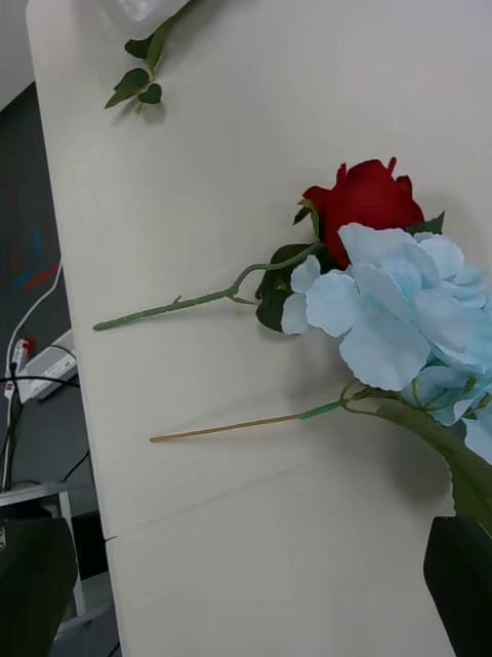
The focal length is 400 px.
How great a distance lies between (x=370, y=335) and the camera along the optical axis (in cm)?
19.7

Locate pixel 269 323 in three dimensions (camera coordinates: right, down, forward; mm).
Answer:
(21, -5, 308)

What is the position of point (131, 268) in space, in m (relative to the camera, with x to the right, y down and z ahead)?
(-0.111, -0.063, 0.411)

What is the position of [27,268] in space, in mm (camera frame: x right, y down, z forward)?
(-950, -274, 1780)

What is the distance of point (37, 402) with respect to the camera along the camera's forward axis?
4.920 feet

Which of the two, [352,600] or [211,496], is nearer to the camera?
[352,600]

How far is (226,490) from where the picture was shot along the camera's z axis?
0.998ft

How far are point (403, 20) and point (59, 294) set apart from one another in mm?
1558

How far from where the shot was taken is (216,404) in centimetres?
32.6

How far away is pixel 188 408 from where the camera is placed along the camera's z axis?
0.338 meters

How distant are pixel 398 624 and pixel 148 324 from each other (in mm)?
293

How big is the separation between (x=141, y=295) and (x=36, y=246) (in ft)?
5.420

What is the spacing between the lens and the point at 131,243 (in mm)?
420

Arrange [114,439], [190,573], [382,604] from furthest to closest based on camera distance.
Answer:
[114,439] → [190,573] → [382,604]

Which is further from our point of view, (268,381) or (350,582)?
(268,381)

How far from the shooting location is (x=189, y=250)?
38.2 cm

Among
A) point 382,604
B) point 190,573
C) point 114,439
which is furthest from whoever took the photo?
point 114,439

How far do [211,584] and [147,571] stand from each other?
0.195 ft

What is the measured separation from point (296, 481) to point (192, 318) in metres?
0.162

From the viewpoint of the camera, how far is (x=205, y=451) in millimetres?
320

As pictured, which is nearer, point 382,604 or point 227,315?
point 382,604

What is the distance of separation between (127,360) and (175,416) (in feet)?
0.261

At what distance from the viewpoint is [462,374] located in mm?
199
